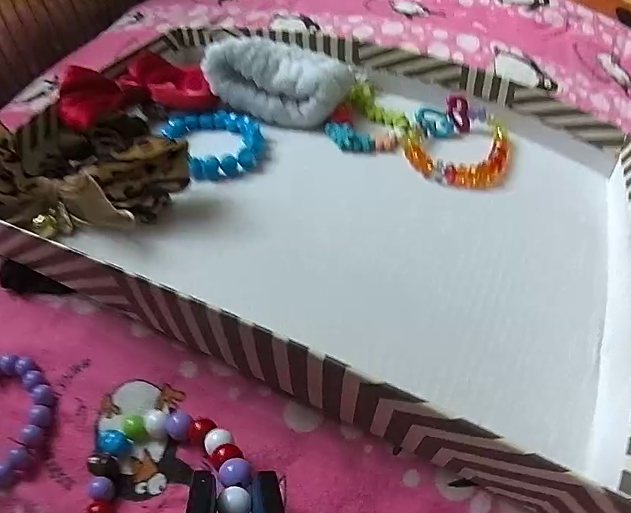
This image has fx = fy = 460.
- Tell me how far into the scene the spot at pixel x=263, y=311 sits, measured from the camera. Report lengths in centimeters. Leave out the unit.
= 17.8
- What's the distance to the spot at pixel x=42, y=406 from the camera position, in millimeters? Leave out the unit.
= 147
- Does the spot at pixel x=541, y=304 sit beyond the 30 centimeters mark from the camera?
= nope
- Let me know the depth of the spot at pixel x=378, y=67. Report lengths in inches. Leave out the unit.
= 11.4
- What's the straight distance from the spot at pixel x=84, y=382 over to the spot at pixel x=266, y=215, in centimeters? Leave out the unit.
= 11.0
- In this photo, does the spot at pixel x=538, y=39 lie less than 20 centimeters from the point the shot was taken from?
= nope
